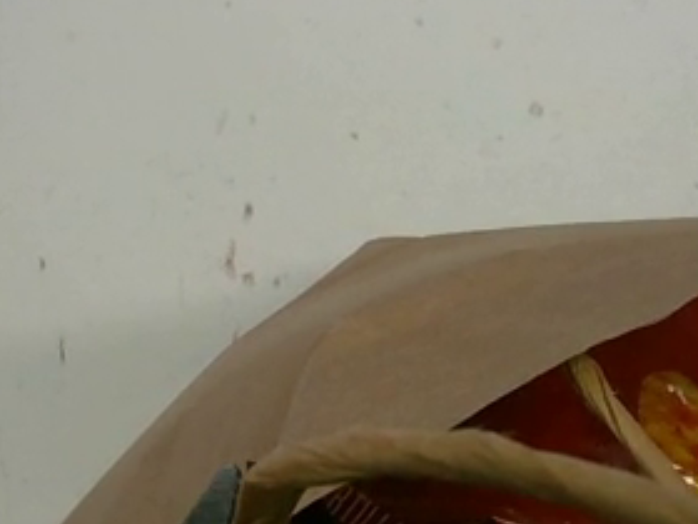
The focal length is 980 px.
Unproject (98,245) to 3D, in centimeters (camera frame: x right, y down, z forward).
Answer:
(-12.7, -0.8, 49.4)

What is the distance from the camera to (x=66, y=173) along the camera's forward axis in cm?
51.2

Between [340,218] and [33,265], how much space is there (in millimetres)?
157

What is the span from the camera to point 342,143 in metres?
0.523

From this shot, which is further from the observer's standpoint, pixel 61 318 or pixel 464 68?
pixel 464 68

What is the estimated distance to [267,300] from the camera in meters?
0.482

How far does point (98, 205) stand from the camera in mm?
504

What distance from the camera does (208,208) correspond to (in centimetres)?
50.5

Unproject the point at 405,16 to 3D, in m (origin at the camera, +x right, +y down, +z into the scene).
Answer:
(0.031, -0.135, 0.560)

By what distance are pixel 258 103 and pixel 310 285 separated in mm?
113

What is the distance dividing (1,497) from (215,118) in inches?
8.85

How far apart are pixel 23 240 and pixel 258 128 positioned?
13.5cm

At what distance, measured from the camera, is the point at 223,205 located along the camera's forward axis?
50.6cm

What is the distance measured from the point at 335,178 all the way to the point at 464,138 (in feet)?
0.238

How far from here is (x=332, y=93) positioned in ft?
1.761

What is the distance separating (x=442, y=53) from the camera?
21.65 inches

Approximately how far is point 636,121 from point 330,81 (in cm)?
16.5

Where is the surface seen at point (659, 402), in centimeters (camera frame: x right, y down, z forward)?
(6.1, 2.8, 19.2)

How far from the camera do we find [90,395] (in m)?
0.459
